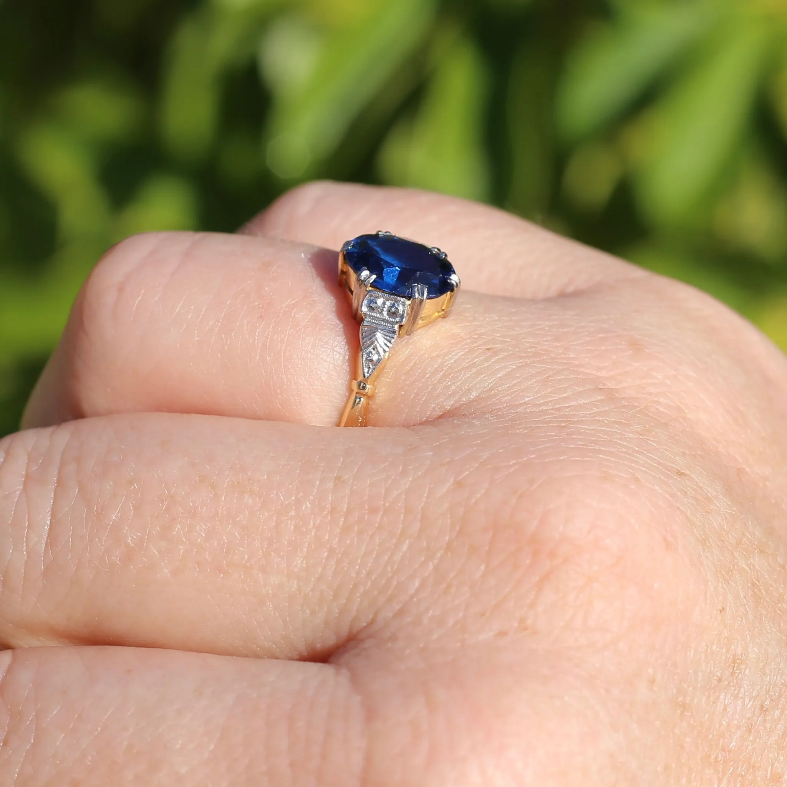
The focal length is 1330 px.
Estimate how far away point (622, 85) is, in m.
0.148
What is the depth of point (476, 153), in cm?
15.2
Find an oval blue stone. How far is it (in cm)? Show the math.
Location: (399, 264)
Edge pixels: (342, 246), (453, 284)
Apparent span = sqrt((453 - 342)**2 + (284 - 246)**2) = 117 px
Actual span ~ 1.0 cm
Depth = focal length * actual span / apparent span = 1330 * 1.0 / 117 = 11.4 cm
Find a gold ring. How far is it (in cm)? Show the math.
Location: (390, 303)
Edge pixels: (349, 426), (409, 240)
Apparent span = sqrt((409 - 349)**2 + (426 - 240)**2) = 195 px
Actual span ~ 1.7 cm
Depth = focal length * actual span / apparent span = 1330 * 1.7 / 195 = 11.6 cm
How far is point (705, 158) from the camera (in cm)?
14.6
